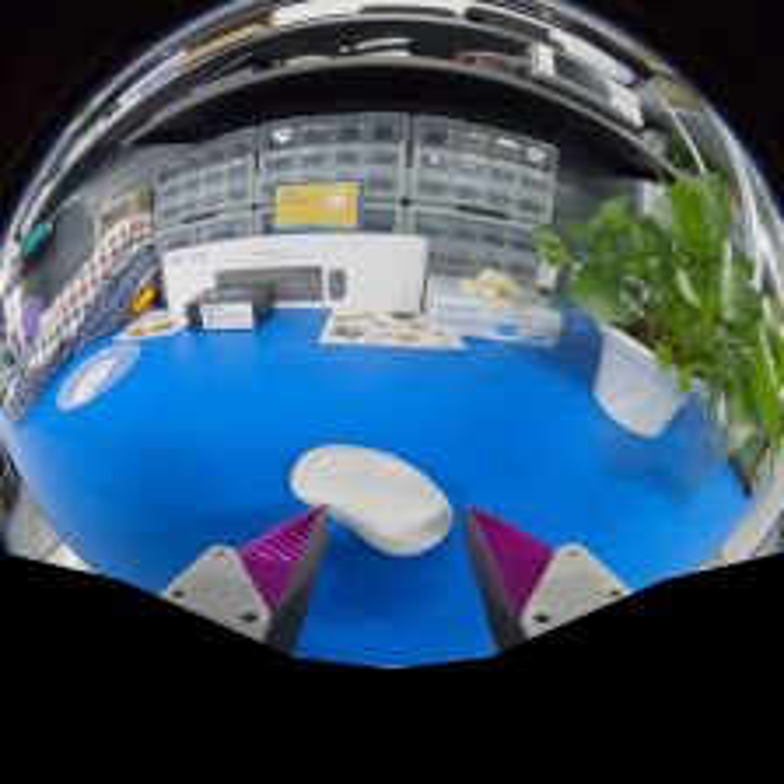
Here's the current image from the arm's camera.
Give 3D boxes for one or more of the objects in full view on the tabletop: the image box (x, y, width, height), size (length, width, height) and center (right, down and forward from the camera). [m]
white computer mouse: [290, 444, 162, 112], [0.112, 0.057, 0.029], [-0.015, 0.073, 0.204] m

